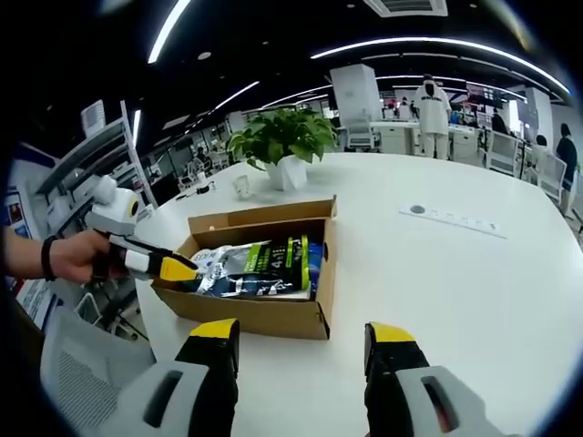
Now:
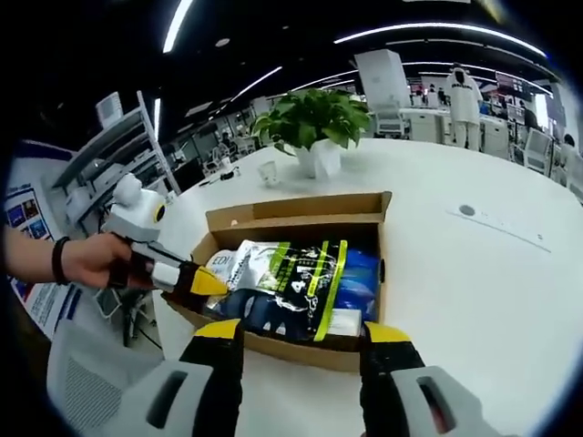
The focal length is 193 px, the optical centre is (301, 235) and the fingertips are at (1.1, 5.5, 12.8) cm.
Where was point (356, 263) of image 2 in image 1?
[311, 251]
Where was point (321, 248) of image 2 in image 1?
[287, 244]
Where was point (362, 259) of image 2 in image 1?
[315, 248]
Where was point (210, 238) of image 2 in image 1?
[192, 240]
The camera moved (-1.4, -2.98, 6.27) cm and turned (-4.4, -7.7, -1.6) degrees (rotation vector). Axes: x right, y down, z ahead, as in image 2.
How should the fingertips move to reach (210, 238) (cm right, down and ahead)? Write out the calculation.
In image 1: (192, 240)
Lens distortion: significant, but it mostly cancels in the depth
With the camera's turn undone = (192, 240) rotated by (4.4, 7.7, 1.6) degrees = (224, 223)
Shift in y = 223 - 238 = -15 px
Pixels from centre = 223 - 235 = -12 px
Depth = (focal length * move down - pixels from centre * move ahead) / shift = (193 * (-2.98) - (-12) * 6.27) / (-15) = (-575.14 - (-75.24)) / (-15) = -499.9 / (-15) = 33.3 cm
Right of the camera: about -16.9 cm
Down from the camera: about 0.7 cm
Offset = (right, down, depth) - fingertips = (-16.9, 0.7, 33.3) - (1.1, 5.5, 12.8) = (-18.0, -4.8, 20.5) cm
Between the fingers? no
